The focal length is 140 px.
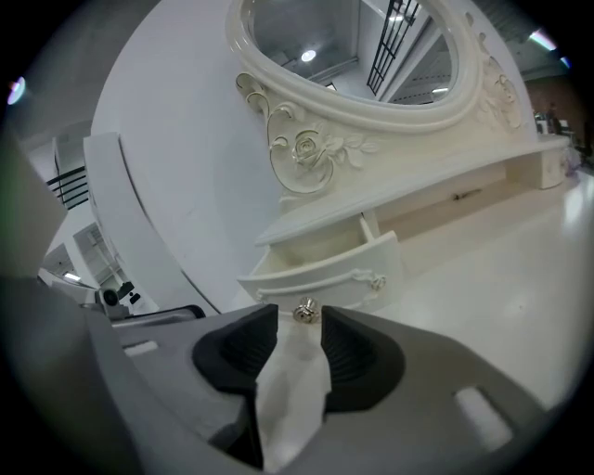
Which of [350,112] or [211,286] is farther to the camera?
[211,286]

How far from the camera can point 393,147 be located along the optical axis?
0.643ft

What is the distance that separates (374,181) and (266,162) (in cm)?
24.2

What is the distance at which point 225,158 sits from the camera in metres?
0.327

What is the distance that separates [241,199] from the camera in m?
0.375

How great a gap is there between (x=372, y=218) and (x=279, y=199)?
214 mm

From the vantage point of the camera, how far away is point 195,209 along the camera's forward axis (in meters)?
0.443

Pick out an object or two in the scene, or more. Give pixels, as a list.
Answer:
- small metal knob (305,314)
- mirror (353,36)

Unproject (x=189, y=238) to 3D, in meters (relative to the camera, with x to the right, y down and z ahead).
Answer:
(-0.484, 0.004, 0.537)

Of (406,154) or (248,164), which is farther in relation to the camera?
(248,164)

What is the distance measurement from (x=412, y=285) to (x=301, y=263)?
16.0cm

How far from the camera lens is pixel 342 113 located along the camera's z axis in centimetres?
18.4

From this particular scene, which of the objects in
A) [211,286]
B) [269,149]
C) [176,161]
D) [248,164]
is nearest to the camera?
[269,149]

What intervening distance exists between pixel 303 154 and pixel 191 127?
1.280ft

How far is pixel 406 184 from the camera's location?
0.415 ft

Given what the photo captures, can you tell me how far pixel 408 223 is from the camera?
0.207 metres

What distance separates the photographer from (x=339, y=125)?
0.205m

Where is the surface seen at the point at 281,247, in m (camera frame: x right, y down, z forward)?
(-0.025, 0.015, 0.215)
